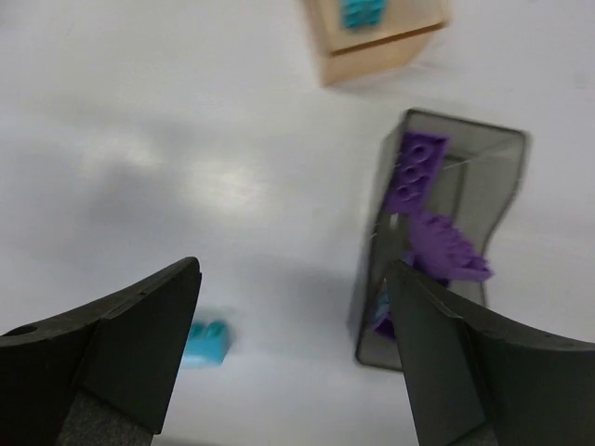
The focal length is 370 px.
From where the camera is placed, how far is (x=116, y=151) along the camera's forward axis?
278 mm

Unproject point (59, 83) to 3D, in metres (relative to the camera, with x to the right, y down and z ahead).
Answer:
(-0.189, -0.105, 0.277)

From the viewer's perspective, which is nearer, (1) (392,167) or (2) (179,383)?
(1) (392,167)

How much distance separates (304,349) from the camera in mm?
285

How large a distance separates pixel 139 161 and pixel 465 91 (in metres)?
0.259

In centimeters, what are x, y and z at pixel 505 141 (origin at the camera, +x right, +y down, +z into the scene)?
(13.2, -5.2, 23.9)

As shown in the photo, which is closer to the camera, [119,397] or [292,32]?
[119,397]

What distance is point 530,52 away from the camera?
28.6cm

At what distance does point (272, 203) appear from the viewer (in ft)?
0.926

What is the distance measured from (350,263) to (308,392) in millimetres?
107

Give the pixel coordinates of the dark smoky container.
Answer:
(462, 125)

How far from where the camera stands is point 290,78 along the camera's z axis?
0.923 feet

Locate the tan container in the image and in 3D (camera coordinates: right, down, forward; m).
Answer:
[377,51], at (0.046, -0.109, 0.233)

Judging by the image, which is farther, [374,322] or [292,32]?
[292,32]

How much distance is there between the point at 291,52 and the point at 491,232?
21.1 centimetres

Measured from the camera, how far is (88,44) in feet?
0.909

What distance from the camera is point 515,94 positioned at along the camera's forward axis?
0.286 meters

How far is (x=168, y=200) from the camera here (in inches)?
11.02

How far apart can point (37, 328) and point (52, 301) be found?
0.813 feet

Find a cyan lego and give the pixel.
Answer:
[361, 11]
